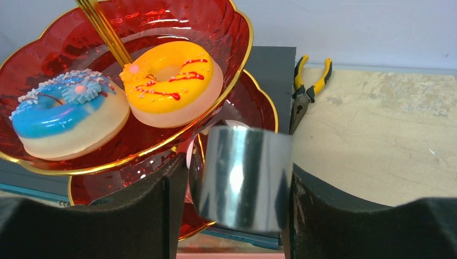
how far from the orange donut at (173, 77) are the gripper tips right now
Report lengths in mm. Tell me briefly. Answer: Around 62 mm to the orange donut at (173, 77).
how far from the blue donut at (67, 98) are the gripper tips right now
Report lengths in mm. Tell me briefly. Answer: Around 105 mm to the blue donut at (67, 98).
